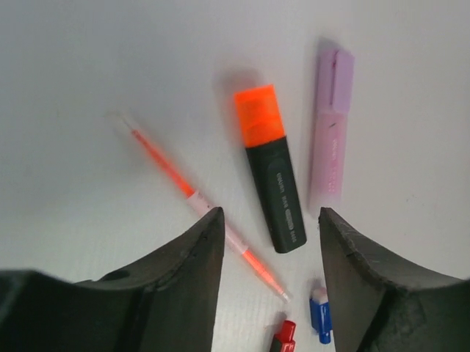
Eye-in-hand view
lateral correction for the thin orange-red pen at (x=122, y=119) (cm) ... 7.8 to the left
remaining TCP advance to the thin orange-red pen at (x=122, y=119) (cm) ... 4.6
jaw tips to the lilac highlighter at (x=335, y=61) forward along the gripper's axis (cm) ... 11.2
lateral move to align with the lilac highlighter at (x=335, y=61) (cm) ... 4.2 to the right
